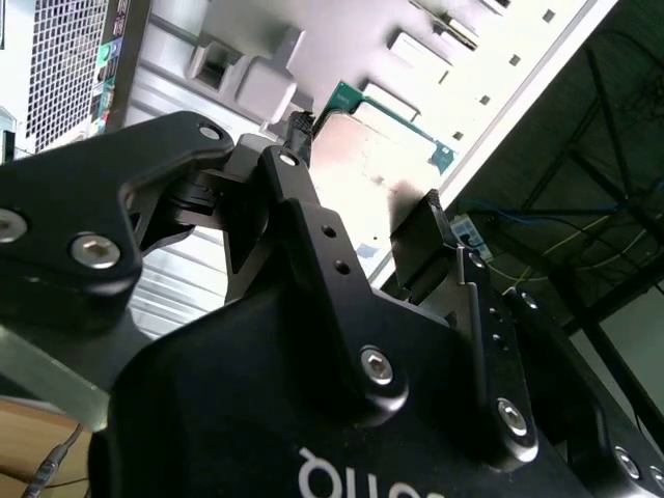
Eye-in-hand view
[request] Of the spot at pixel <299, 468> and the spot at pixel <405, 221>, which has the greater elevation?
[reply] spot at pixel <299, 468>
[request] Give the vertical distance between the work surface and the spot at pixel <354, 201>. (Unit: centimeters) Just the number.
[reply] 25.7
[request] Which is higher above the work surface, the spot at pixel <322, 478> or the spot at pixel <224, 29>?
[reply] spot at pixel <322, 478>
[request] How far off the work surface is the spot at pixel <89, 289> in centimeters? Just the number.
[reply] 34.2
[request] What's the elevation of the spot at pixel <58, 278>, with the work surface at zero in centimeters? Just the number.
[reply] 34.2
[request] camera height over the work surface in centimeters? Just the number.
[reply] 38.4
